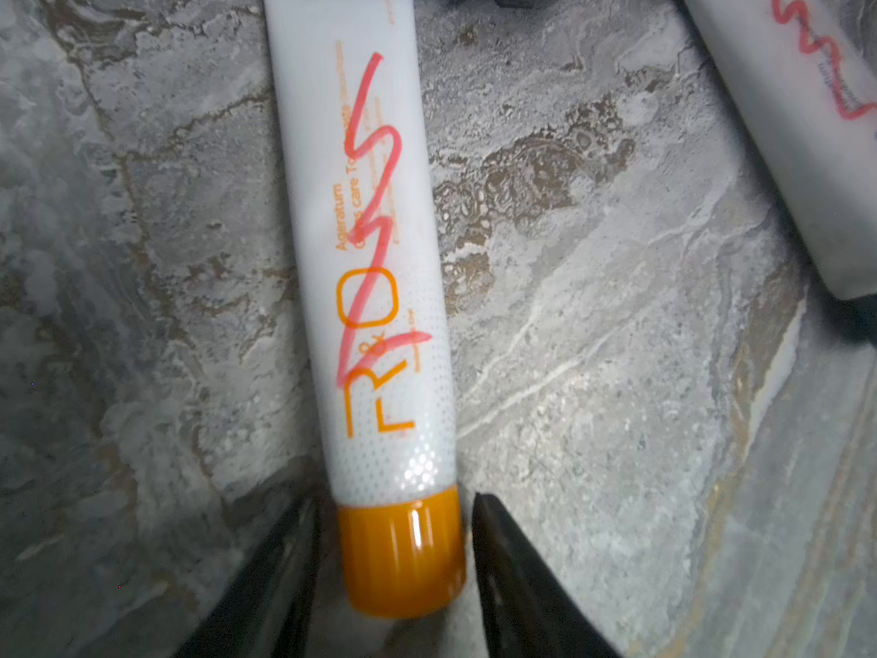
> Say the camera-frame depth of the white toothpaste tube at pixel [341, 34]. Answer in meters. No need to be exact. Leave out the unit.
0.10
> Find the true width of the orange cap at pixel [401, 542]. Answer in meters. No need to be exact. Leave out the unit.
0.03
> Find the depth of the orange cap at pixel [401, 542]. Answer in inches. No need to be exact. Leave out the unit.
3
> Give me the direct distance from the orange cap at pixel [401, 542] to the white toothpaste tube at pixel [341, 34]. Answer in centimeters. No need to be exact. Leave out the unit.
12
